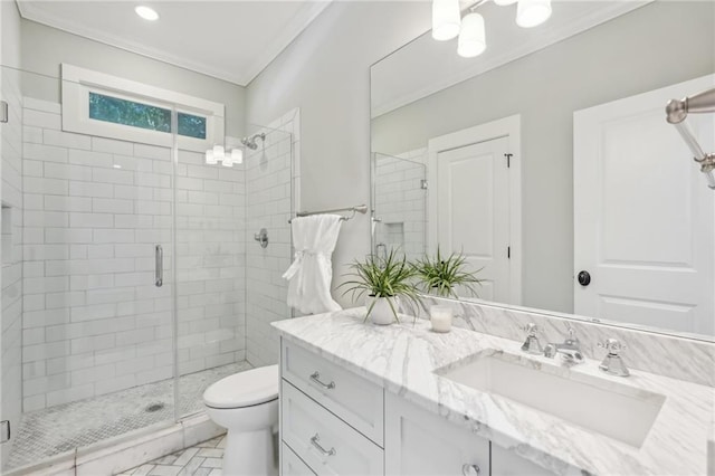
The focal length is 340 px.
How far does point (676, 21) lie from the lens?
0.87m

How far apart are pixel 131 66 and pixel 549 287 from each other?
10.1 ft

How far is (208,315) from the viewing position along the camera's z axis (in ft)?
7.91

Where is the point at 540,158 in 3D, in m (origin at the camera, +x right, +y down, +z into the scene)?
(0.59, -0.26, 1.10)

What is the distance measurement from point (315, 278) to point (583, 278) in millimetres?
1225

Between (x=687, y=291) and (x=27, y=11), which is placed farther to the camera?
(x=27, y=11)

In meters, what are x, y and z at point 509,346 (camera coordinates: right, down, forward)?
(0.48, 0.34, 1.07)

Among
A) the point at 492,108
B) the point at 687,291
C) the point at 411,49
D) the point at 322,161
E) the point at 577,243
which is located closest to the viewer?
the point at 687,291

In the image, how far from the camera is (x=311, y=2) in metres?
2.06

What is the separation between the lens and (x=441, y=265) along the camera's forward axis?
1.42m

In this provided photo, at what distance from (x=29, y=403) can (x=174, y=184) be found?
1531 mm

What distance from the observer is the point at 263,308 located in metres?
2.50

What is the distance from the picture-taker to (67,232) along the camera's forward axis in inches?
86.2

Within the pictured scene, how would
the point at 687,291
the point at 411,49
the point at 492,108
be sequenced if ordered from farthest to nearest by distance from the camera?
1. the point at 411,49
2. the point at 492,108
3. the point at 687,291

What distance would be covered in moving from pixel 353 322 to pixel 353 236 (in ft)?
1.89

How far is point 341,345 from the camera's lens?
1075 mm

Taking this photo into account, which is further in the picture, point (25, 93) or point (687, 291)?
point (25, 93)

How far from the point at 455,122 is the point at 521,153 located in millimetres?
317

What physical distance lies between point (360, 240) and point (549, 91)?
1.05 metres

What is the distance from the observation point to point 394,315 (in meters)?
1.34

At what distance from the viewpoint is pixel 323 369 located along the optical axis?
42.5 inches

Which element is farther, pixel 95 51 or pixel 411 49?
pixel 95 51

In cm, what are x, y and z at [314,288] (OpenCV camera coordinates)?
(-23, 28, 185)
